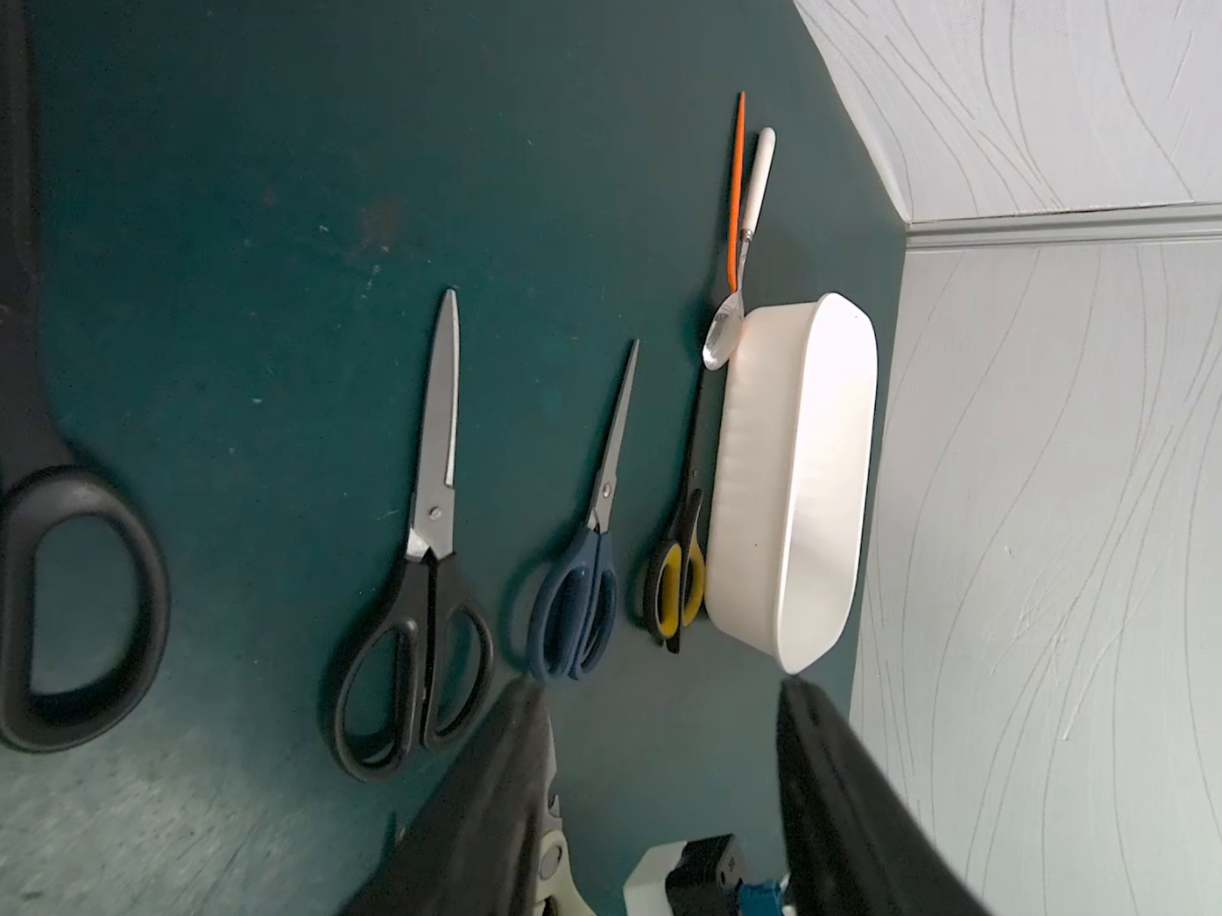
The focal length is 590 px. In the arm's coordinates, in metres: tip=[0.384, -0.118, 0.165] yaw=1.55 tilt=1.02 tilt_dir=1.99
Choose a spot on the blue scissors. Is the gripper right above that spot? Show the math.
Blue scissors: pixel (571, 611)
Going straight down, the gripper lands at: (256, 533)
Error right in the image ~ 0.129 m
Error up in the image ~ -0.071 m
Image right, in the arm's axes = (cos(yaw), sin(yaw)) = (cos(1.55), sin(1.55)) = (0.021, 1.000)
Image up, in the arm's axes = (-sin(yaw), cos(yaw)) = (-1.000, 0.021)
Move = error right * image right + error up * image up = 0.129 * (0.021, 1.000) + (-0.071) * (-1.000, 0.021) = (0.074, 0.128) m
New position = tip + move = (0.384, -0.118) + (0.074, 0.128) = (0.458, 0.010) m
Length of the move = sqrt(0.074**2 + 0.128**2) = 0.148 m
Lined up (within 0.02 m)? 0.148 >= 0.02, so no
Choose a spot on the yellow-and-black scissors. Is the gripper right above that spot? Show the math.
Yellow-and-black scissors: pixel (681, 595)
Going straight down, the gripper lands at: (256, 533)
Error right in the image ~ 0.224 m
Error up in the image ~ -0.098 m
Image right, in the arm's axes = (cos(yaw), sin(yaw)) = (cos(1.55), sin(1.55)) = (0.021, 1.000)
Image up, in the arm's axes = (-sin(yaw), cos(yaw)) = (-1.000, 0.021)
Move = error right * image right + error up * image up = 0.224 * (0.021, 1.000) + (-0.098) * (-1.000, 0.021) = (0.103, 0.222) m
New position = tip + move = (0.384, -0.118) + (0.103, 0.222) = (0.487, 0.104) m
Length of the move = sqrt(0.103**2 + 0.222**2) = 0.245 m
Lined up (within 0.02 m)? 0.245 >= 0.02, so no
